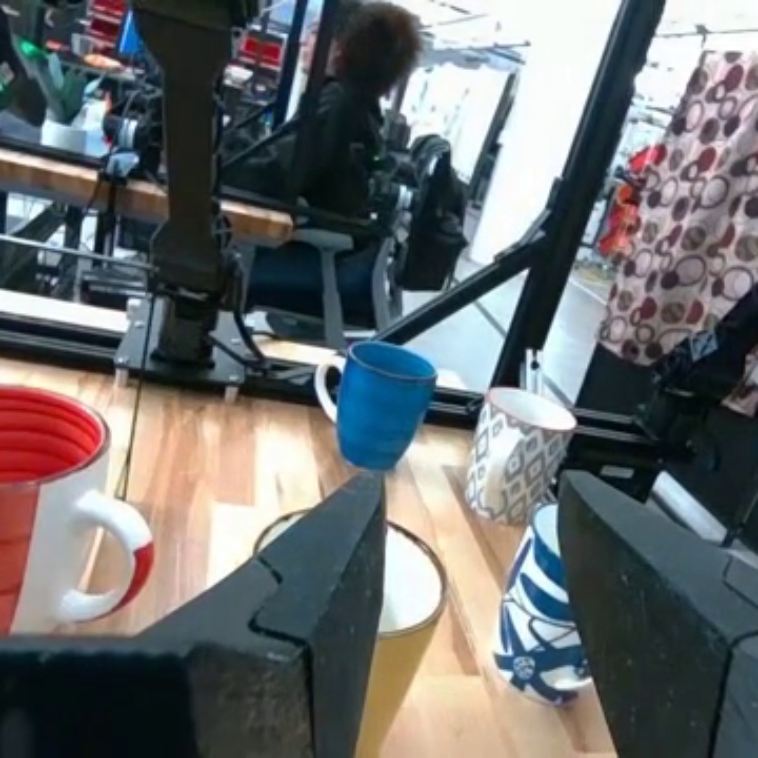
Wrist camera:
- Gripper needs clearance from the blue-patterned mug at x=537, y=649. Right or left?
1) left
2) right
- 1
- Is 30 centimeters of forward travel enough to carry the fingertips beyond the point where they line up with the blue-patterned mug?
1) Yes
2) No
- 1
